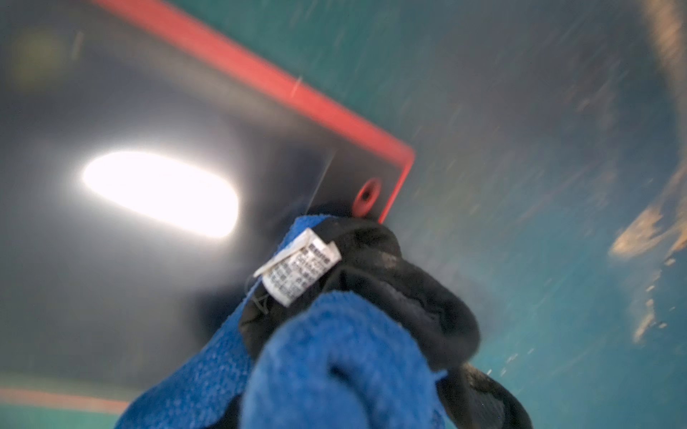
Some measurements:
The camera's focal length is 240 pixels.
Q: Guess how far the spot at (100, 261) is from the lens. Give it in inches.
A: 3.4 in
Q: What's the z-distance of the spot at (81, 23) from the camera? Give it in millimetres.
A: 64 mm
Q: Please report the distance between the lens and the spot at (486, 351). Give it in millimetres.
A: 147 mm
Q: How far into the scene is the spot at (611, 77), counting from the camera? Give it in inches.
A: 4.0 in
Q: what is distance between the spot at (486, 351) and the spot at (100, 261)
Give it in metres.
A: 0.196 m
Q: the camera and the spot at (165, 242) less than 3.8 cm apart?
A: no
